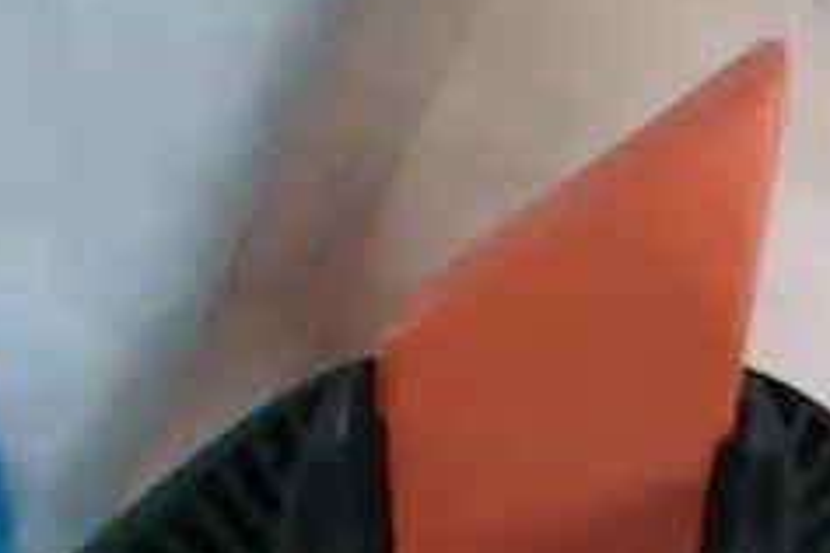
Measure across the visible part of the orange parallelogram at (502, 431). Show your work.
True span ≈ 2.6 cm
Endpoints: (381, 411), (709, 466)
Apparent span = √((709 − 381)² + (466 − 411)²) = 333 px
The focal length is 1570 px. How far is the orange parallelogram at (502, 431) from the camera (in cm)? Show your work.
Depth = focal length × true span / apparent span = 1570 × 2.6 / 333 = 12.3 cm
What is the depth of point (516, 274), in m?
0.11
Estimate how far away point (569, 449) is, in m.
0.12
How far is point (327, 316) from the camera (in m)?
0.15
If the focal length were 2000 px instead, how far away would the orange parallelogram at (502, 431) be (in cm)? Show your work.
Depth = focal length × true span / apparent span = 2000 × 2.6 / 333 = 15.6 cm
